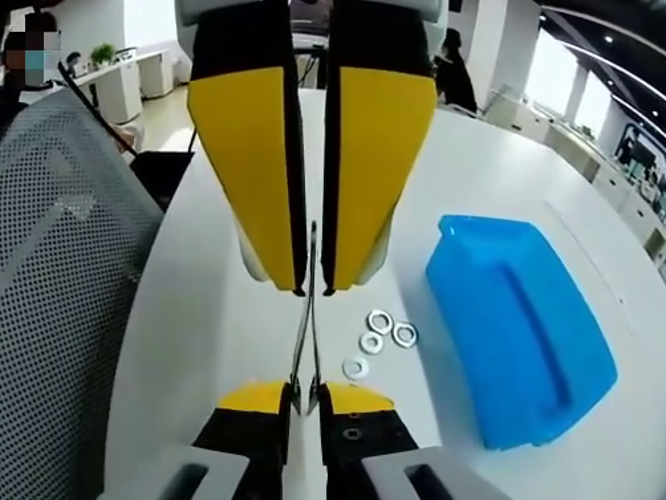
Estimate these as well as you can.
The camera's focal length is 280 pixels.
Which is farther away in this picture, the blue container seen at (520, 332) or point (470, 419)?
The blue container seen at (520, 332) is further away.
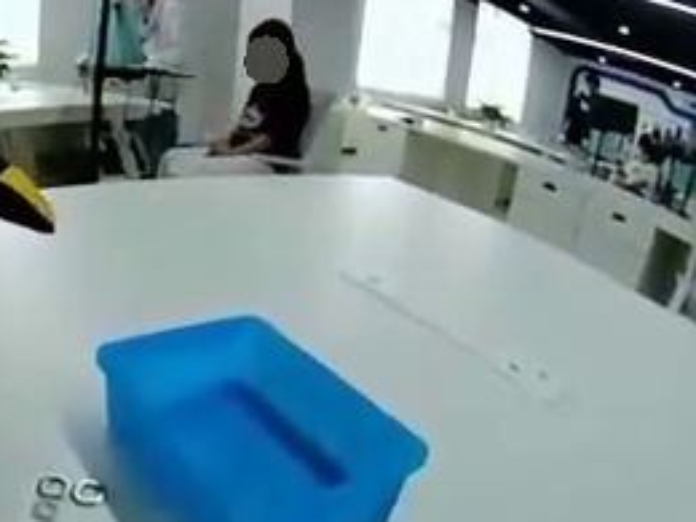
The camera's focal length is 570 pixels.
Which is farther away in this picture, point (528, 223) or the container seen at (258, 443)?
Point (528, 223) is further away.
